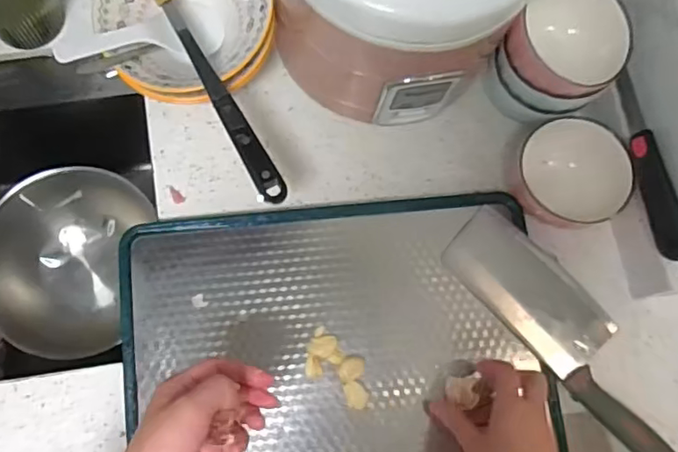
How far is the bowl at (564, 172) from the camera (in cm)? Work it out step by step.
Opposite edges: (510, 173), (633, 173)
Physical size ≈ 12.9 cm
Size in pixels = 633 - 510 = 123 px
Focal length ≈ 570 px
Distance = focal length · physical size / size in pixels = 570 · 12.9 / 123 = 59.8 cm
